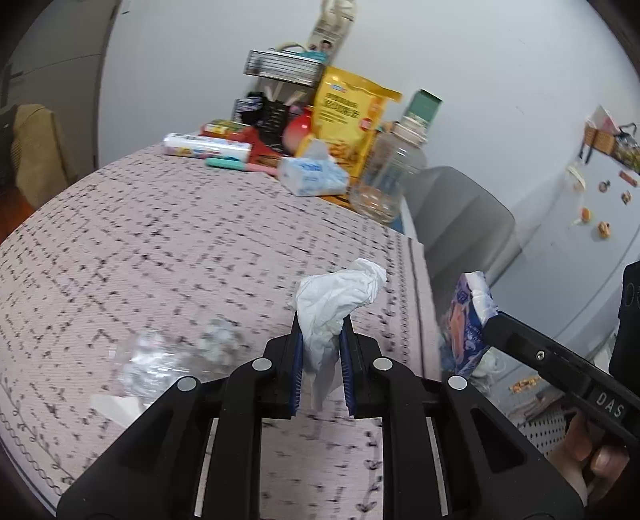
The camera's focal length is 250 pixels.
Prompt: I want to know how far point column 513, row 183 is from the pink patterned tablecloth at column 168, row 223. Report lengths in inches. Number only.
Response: 45.6

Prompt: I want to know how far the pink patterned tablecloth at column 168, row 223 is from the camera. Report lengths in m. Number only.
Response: 0.300

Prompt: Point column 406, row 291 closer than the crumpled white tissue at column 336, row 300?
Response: Nope

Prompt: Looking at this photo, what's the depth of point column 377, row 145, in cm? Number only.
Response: 44.3

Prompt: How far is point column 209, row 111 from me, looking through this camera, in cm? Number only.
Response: 86.5

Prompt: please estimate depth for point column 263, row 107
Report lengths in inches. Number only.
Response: 27.7

